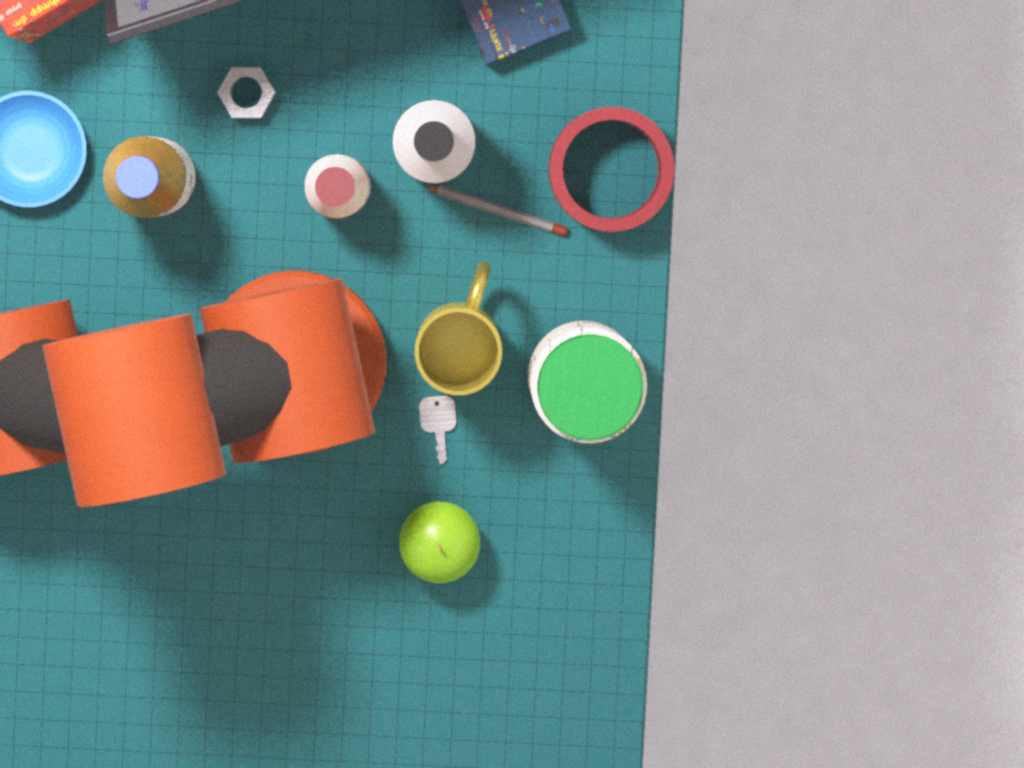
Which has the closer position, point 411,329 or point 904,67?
point 411,329

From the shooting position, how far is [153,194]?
2513 millimetres

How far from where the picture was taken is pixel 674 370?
11.167 ft

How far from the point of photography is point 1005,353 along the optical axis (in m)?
3.408

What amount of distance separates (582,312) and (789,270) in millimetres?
764

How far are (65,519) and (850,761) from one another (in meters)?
1.059

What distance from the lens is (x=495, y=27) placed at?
2627mm

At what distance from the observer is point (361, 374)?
253.5cm

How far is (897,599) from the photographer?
134.70 inches

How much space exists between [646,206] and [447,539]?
0.975 feet

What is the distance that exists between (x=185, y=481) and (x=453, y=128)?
1.151 ft

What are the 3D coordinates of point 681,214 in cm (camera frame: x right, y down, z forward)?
(16.8, -16.8, 339.4)

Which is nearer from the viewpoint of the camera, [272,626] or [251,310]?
[251,310]

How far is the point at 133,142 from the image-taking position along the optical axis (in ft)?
8.303

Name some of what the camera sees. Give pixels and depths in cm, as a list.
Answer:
- nut [237,76]: 263.4 cm
- key [438,420]: 267.0 cm

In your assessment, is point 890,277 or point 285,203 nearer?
point 285,203

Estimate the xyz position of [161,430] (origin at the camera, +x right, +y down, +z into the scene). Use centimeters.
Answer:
(-24.5, 3.2, 238.6)

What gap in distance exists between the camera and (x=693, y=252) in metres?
3.397
